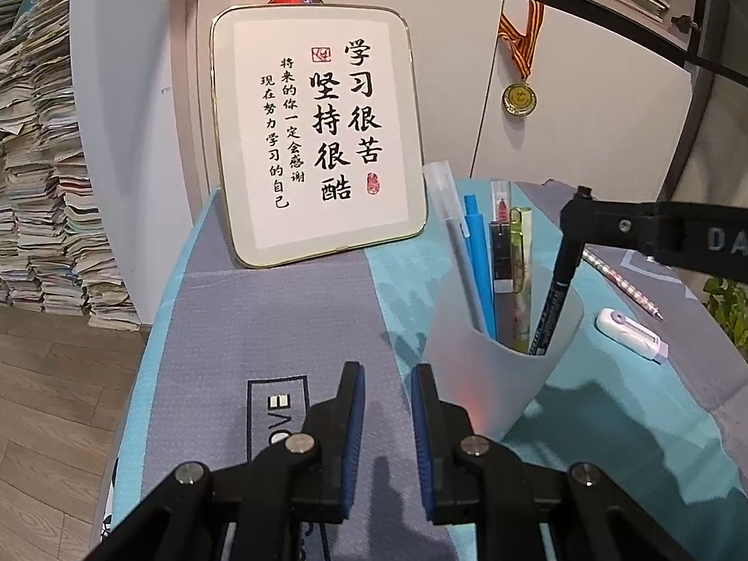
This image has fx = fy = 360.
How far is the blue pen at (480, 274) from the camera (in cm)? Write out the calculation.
True size ≈ 6.7 cm
Endpoints: (472, 194), (485, 324)
Apparent size = sqrt((485 - 472)^2 + (324 - 194)^2) = 131 px
Depth = focal length * true size / apparent size = 360 * 6.7 / 131 = 18.4 cm
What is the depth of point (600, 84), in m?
0.565
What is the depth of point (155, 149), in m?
0.509
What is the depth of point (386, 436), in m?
0.202
